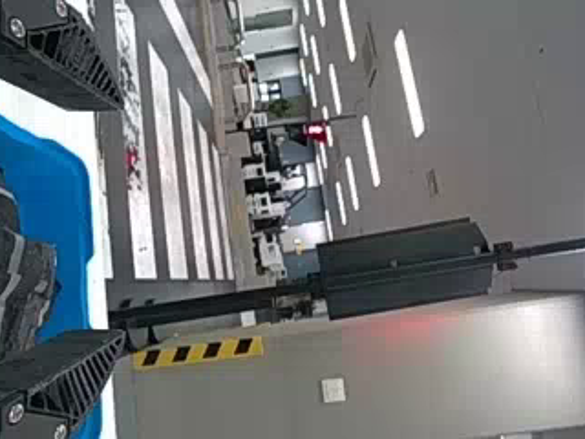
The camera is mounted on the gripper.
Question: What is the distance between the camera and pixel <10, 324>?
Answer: Pixel <10, 324> sits about 32.2 centimeters away.

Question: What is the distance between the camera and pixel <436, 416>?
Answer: Pixel <436, 416> sits about 227.6 centimeters away.

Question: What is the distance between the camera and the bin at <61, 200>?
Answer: The bin at <61, 200> sits about 44.9 centimeters away.

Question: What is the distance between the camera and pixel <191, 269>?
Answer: Pixel <191, 269> sits about 400.6 centimeters away.

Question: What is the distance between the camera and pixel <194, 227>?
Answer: Pixel <194, 227> sits about 441.5 centimeters away.

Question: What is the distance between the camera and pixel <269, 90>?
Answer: Pixel <269, 90> sits about 758.4 centimeters away.

